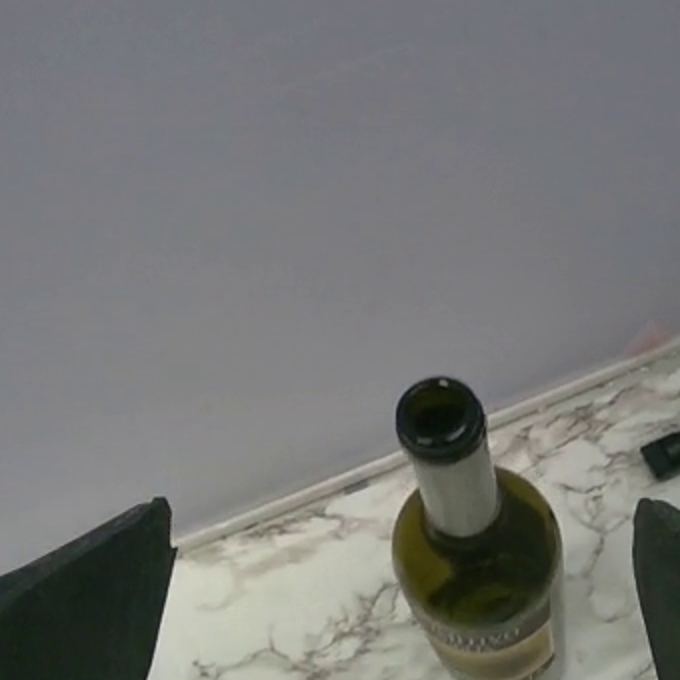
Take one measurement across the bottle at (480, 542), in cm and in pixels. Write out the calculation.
Actual size ≈ 7.0 cm
Endpoints: (392, 544), (558, 541)
Size in the image = √((558 - 392)² + (544 - 541)²) = 166 px
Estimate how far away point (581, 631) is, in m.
0.49
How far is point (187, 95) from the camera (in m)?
0.33
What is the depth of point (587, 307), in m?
0.54
